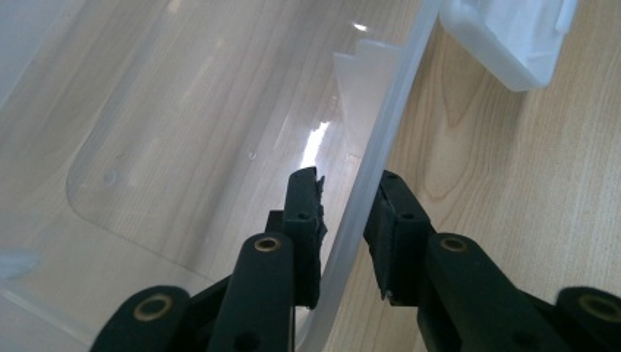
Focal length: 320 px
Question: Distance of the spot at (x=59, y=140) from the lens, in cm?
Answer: That's 20.8 cm.

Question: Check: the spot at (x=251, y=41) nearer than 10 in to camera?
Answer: Yes.

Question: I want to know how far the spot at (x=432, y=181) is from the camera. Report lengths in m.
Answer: Maybe 0.170 m.

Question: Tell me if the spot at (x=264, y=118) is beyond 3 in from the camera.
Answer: Yes.

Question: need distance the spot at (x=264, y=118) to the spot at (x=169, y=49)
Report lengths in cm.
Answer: About 8.7 cm.

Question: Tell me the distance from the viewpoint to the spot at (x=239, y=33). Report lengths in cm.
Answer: Maybe 20.8 cm.

